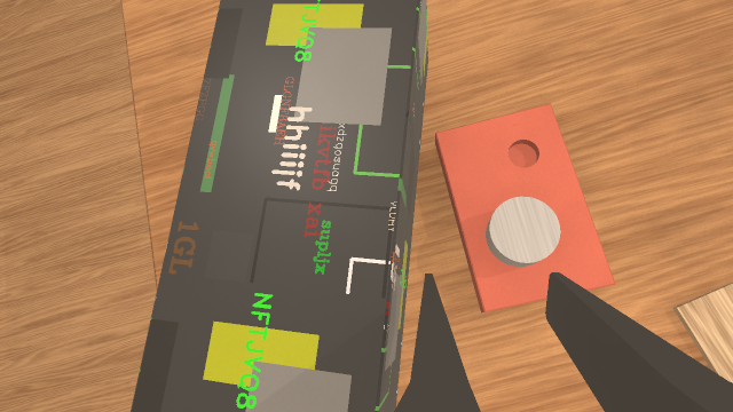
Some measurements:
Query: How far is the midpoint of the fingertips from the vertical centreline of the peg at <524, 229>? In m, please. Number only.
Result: 0.030
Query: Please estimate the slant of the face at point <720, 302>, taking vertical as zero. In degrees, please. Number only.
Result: 90
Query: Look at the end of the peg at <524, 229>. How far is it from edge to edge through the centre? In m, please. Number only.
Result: 0.025
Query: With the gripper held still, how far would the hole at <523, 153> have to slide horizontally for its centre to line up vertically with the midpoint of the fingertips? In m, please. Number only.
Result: 0.062
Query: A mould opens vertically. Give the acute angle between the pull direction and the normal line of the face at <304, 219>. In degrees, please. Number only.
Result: 0
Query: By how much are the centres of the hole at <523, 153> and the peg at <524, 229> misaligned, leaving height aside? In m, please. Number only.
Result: 0.034
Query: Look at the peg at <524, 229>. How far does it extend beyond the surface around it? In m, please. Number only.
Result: 0.013
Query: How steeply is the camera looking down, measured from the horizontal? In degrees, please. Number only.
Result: 74
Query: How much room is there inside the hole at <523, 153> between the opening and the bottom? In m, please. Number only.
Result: 0.005
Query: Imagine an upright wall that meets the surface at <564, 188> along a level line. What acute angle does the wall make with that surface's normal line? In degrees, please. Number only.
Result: 0
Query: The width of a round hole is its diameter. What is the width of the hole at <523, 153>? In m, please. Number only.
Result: 0.012
